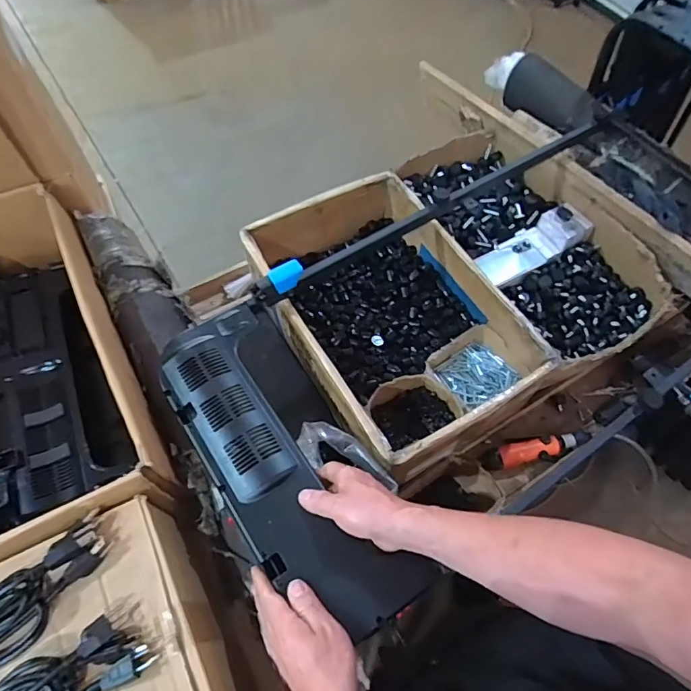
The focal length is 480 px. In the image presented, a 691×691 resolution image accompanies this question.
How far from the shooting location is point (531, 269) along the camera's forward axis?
1.022 metres

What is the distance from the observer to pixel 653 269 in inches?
36.35

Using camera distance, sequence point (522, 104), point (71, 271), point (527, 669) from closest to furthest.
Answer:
1. point (527, 669)
2. point (71, 271)
3. point (522, 104)

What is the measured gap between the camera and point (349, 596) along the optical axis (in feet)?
1.813

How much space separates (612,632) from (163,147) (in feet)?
8.360

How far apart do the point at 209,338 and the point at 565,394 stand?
723mm

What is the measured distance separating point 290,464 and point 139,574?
0.694 ft

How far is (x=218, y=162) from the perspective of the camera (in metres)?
2.404

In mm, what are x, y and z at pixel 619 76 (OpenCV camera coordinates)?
(702, -686, 1216)

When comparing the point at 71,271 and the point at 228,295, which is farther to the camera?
the point at 228,295

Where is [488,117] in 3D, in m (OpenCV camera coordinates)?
(0.342, -0.541, 1.146)

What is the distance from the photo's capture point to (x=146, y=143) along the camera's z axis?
7.768 ft

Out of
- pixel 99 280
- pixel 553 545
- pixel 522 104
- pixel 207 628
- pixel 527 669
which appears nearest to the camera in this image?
pixel 553 545

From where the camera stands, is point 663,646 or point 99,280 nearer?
point 663,646

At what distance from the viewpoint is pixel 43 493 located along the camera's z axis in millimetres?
690

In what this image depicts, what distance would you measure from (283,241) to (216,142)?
1.788 meters

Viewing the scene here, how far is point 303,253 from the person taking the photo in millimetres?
1017

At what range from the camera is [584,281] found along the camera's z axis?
99.9 cm

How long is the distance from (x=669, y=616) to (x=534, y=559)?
113 millimetres

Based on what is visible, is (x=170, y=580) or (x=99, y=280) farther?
(x=99, y=280)

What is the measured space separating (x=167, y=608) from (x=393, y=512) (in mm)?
281

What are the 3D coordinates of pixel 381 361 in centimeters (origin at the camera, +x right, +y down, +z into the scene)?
(7.1, 3.2, 92.4)

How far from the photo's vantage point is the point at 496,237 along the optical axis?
1087mm
